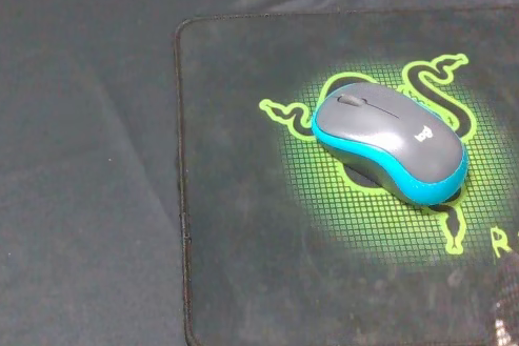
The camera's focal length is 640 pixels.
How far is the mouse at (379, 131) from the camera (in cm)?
37.2
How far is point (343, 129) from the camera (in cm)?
38.0
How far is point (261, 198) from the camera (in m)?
0.386
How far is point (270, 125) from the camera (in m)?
0.414
